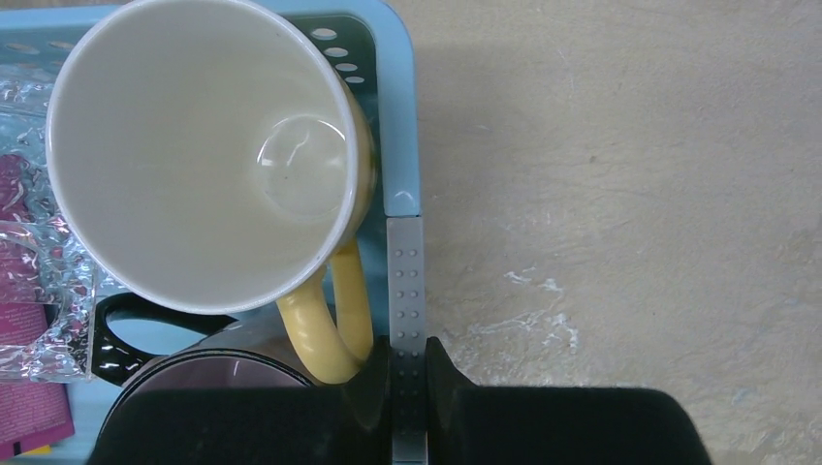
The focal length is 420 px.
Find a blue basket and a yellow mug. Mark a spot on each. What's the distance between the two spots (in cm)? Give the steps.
Blue basket: pixel (358, 26), depth ~ 12.5 cm
Yellow mug: pixel (209, 145), depth ~ 14.0 cm
Offset in the image plane ~ 6.1 cm
Depth offset = 14.0 - 12.5 = 1.5 cm
Distance = sqrt(offset in the image plane**2 + depth offset**2) = sqrt(6.1**2 + 1.5**2) = 6.3 cm
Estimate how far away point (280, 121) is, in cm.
15.6
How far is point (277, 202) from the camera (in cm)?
16.1
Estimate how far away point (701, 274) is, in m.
0.20
